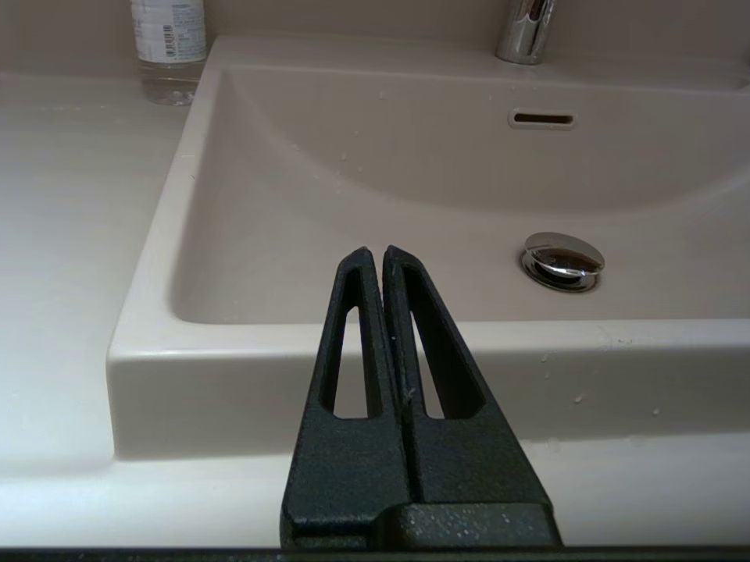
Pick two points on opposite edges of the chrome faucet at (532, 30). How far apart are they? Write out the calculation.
True size: about 4.3 cm
Endpoints: (505, 24), (548, 34)
Size in pixels = sqrt((548 - 505)^2 + (34 - 24)^2) = 44 px
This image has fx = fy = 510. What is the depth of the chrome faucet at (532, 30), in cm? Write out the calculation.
Distance from the camera = focal length * true size / size in pixels = 510 * 4.3 / 44 = 49.8 cm
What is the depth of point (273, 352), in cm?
17.7
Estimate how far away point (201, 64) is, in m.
0.489
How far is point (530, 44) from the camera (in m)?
0.509
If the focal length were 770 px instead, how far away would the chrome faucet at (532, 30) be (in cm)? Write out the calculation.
Distance from the camera = focal length * true size / size in pixels = 770 * 4.3 / 44 = 75.2 cm
